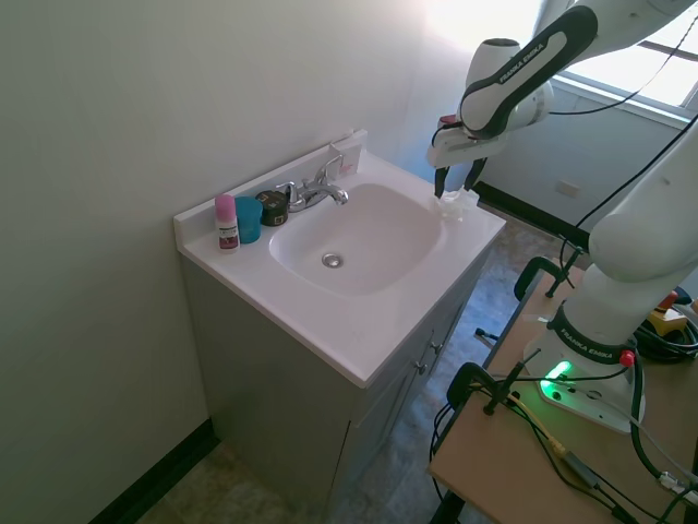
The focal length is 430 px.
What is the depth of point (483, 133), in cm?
74.8
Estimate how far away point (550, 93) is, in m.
0.762
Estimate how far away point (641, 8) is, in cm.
55.3
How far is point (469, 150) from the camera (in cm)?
93.1
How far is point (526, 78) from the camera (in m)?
0.660
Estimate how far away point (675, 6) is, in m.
0.539
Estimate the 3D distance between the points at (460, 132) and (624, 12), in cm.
36.2
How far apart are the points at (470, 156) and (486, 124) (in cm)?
21.8
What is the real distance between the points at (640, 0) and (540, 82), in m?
0.145
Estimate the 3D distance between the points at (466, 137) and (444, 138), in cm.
5.4
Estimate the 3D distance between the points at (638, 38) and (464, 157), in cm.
38.5
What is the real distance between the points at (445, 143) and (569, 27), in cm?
31.9
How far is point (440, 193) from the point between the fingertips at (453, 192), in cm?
5.3
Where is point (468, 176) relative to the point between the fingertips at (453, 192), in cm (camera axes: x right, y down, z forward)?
3.6, -3.9, -0.5
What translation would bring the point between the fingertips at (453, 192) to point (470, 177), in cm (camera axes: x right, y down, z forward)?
3.9, -3.5, -1.1
